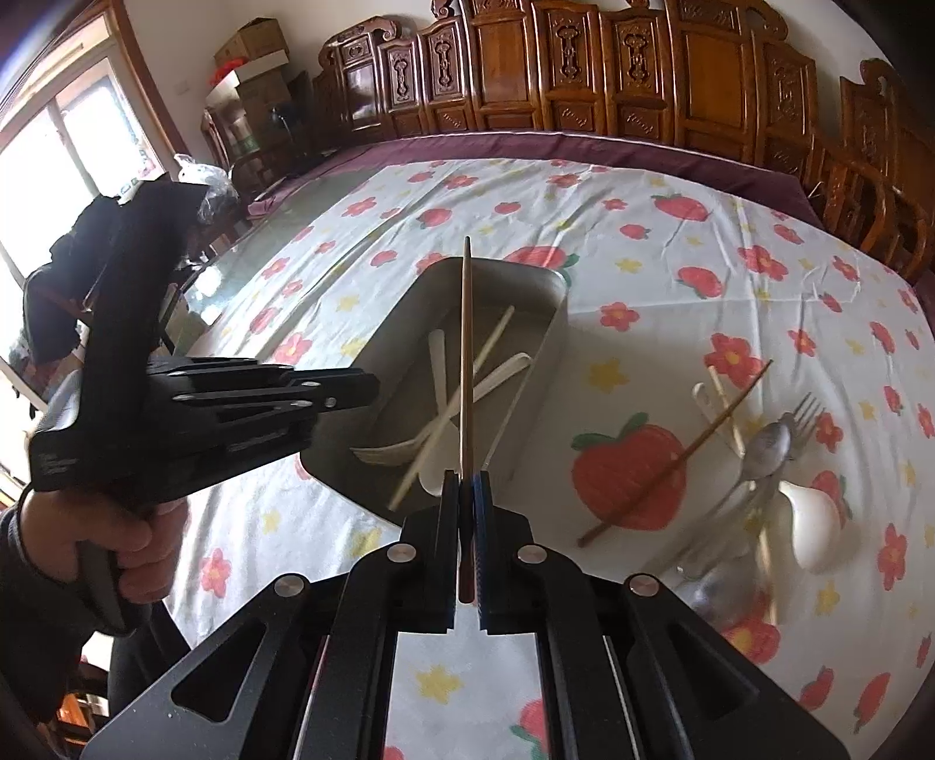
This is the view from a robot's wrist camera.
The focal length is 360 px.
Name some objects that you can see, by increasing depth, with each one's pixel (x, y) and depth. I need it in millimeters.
metal spoon: [726, 593], 141 mm
metal spoon: [768, 450], 170 mm
metal spoon: [766, 452], 170 mm
white plastic spoon: [445, 456], 237 mm
white plastic spoon: [402, 452], 244 mm
gray metal tray: [397, 353], 283 mm
white plastic spoon: [436, 338], 302 mm
carved wooden chair: [252, 173], 1214 mm

